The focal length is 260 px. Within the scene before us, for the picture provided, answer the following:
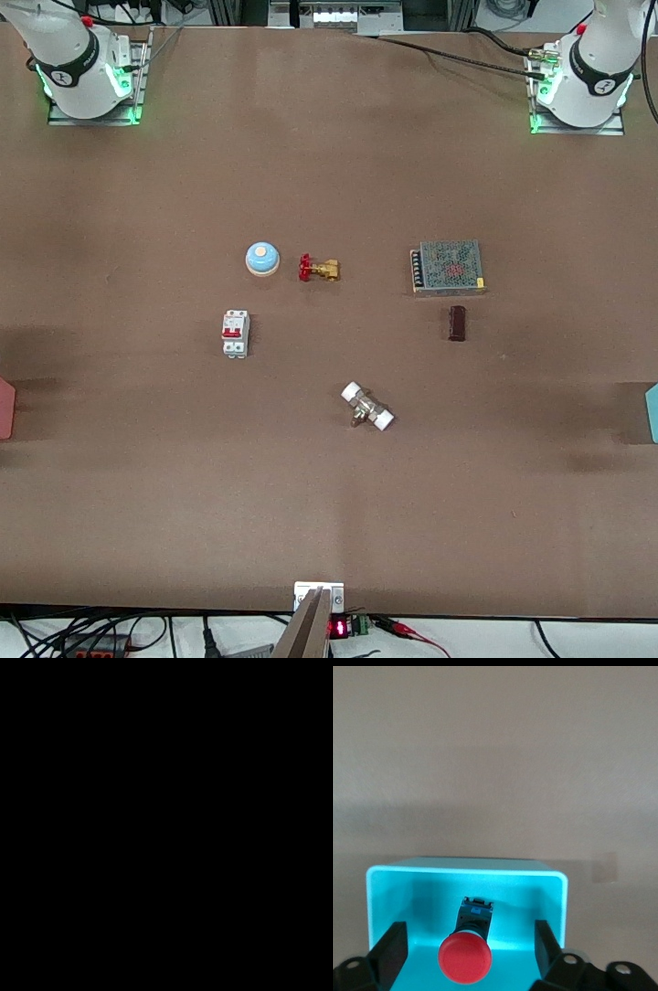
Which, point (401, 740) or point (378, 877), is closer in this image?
point (378, 877)

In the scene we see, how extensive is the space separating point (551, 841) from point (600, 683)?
14.5cm

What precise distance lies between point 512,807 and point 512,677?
0.380 feet

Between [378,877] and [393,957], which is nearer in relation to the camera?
[393,957]

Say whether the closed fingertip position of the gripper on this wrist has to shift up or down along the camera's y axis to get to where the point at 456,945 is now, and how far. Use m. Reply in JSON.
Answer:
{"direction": "down", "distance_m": 0.019}

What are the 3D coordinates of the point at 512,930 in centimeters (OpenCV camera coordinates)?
(1.7, 10.3, 26.4)

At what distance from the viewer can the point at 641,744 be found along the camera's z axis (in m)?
0.24

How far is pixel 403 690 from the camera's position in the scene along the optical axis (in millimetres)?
237

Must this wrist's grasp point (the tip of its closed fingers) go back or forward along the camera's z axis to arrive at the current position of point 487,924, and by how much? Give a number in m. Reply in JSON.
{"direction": "forward", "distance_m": 0.061}

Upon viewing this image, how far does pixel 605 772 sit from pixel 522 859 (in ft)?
0.36

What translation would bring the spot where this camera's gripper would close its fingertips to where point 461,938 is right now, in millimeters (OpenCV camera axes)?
(-9, 14, 22)

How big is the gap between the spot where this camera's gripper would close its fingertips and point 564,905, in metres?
0.07

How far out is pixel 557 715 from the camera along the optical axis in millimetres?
236

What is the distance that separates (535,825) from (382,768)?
0.510ft

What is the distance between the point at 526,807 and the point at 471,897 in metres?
0.10

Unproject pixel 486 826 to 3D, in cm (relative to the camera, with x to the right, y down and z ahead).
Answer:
(-0.9, -0.2, 24.9)

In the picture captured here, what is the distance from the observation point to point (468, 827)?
0.25 metres

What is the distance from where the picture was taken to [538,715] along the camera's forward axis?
236mm

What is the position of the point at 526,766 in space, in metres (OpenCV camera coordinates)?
(0.029, -0.057, 0.242)

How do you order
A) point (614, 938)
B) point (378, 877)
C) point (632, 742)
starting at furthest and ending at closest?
point (614, 938) > point (632, 742) > point (378, 877)

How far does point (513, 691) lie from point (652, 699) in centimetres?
12.0

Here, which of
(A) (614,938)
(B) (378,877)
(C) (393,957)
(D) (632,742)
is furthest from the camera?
(A) (614,938)

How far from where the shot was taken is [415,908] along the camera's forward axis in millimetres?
263

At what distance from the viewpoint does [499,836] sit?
250 millimetres

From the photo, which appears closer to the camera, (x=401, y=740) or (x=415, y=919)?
(x=401, y=740)

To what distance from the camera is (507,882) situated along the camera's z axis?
257mm

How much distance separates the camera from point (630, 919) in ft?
0.84
